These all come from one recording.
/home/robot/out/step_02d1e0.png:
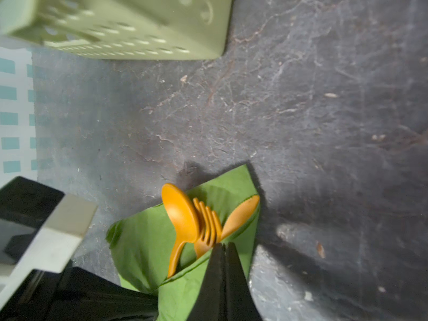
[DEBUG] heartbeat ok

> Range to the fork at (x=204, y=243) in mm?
approximately 118 mm
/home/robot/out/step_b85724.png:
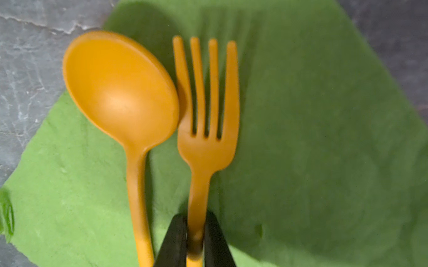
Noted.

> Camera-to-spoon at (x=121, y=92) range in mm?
approximately 71 mm
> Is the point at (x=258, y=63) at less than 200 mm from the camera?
yes
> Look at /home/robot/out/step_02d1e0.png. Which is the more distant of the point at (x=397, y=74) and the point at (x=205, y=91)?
the point at (x=205, y=91)
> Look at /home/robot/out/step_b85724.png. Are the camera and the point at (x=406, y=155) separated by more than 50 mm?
yes
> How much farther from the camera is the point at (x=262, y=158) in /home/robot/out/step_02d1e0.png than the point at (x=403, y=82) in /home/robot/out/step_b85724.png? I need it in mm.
34 mm
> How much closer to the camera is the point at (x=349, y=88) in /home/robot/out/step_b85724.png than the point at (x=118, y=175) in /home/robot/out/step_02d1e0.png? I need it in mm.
143 mm
